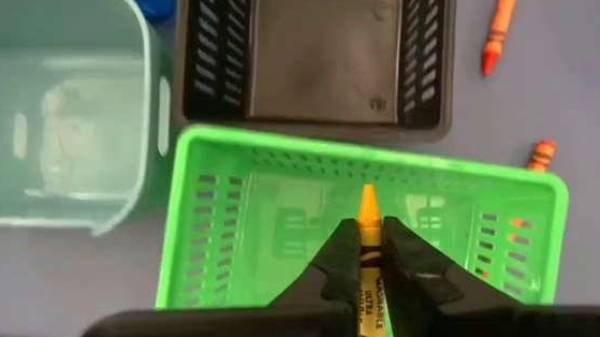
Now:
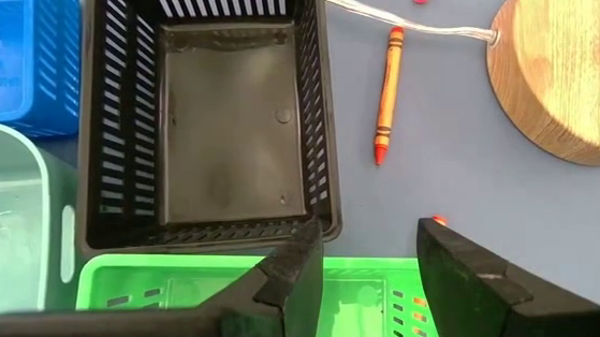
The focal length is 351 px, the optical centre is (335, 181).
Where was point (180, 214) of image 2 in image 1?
[264, 111]
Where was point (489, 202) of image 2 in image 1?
out of view
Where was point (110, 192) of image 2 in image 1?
[203, 69]
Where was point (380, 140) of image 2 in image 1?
[491, 46]
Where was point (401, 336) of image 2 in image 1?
[489, 261]
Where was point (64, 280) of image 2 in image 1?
[162, 153]
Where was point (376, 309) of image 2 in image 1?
[462, 232]
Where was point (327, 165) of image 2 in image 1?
[439, 56]
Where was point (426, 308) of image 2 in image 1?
[532, 230]
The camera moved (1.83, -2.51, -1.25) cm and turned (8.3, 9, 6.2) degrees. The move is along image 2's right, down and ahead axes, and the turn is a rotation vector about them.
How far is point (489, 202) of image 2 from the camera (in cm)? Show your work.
In image 1: out of view, so can't triangulate
Depth by eye ≈ 22.2 cm
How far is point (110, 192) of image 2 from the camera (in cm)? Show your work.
In image 1: (203, 69)
Lens distortion: small
With the camera's turn undone = (203, 69) rotated by (-8.3, -9, -6.2) degrees = (132, 135)
Parallax in y = 135 - 192 = -57 px
Pixels from centre = 135 - 181 = -46 px
Depth = (focal length * move down - pixels from centre * move ahead) / parallax = (351 * (-2.51) - (-46) * (-1.25)) / (-57) = (-881.01 - 57.5) / (-57) = -938.51 / (-57) = 16.5 cm
